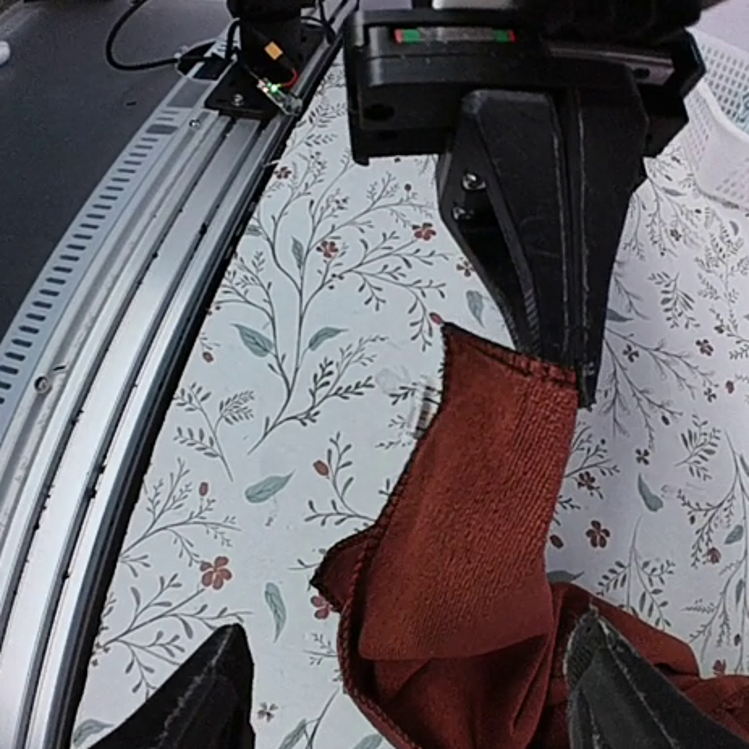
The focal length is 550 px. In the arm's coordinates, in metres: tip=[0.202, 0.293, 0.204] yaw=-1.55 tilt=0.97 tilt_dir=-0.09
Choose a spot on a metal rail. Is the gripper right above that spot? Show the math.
Metal rail: at (80, 390)
Where the gripper would land: (367, 653)
Offset right in the image ~ -0.180 m
Offset up in the image ~ 0.146 m
Image right, in the arm's axes = (cos(yaw), sin(yaw)) = (cos(-1.55), sin(-1.55)) = (0.021, -1.000)
Image up, in the arm's axes = (-sin(yaw), cos(yaw)) = (1.000, 0.021)
Move = offset right * image right + offset up * image up = -0.180 * (0.021, -1.000) + 0.146 * (1.000, 0.021) = (0.142, 0.183) m
Goal = tip + move = (0.202, 0.293) + (0.142, 0.183) = (0.344, 0.476) m
Length of the move = sqrt(0.142**2 + 0.183**2) = 0.232 m
Lined up (within 0.02 m)? 0.232 >= 0.02, so no
